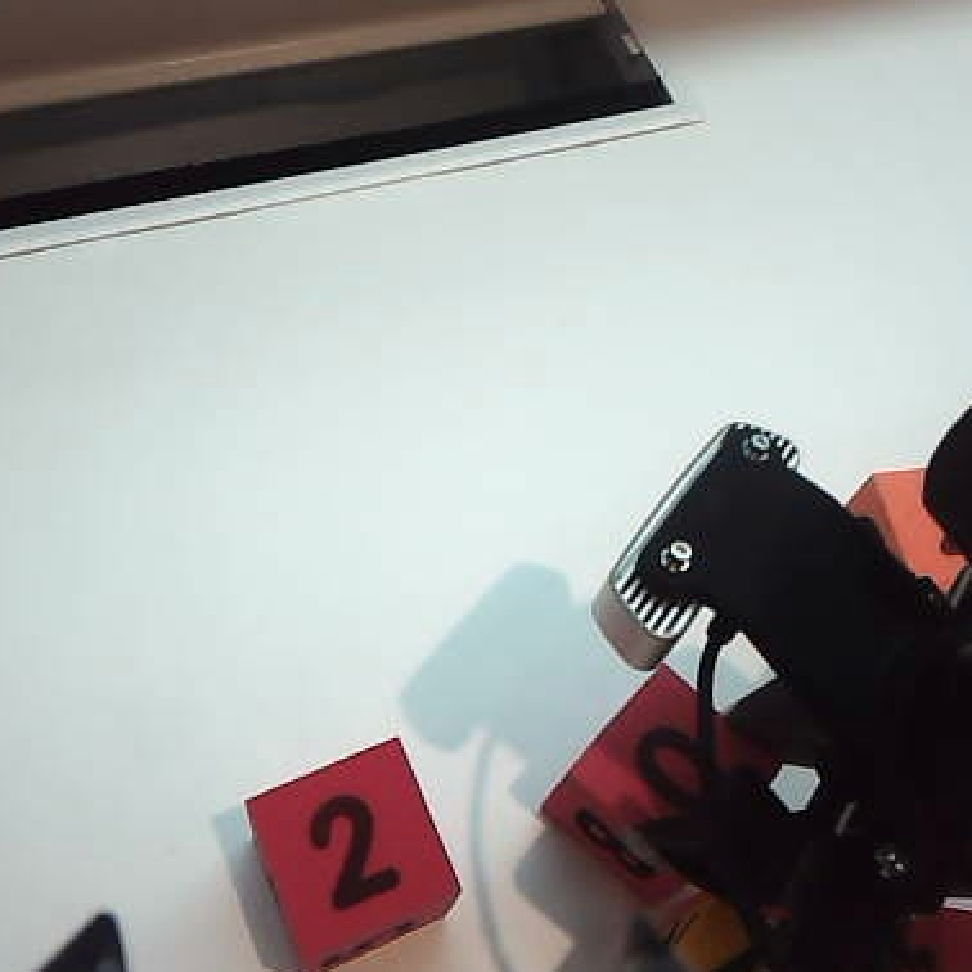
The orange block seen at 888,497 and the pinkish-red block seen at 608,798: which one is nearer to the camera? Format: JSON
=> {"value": "pinkish-red block"}
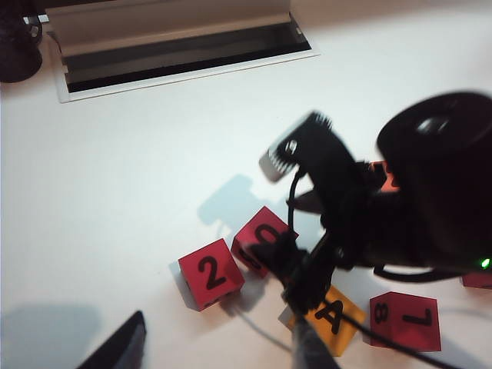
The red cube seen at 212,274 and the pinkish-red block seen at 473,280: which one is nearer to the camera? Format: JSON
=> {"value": "red cube"}
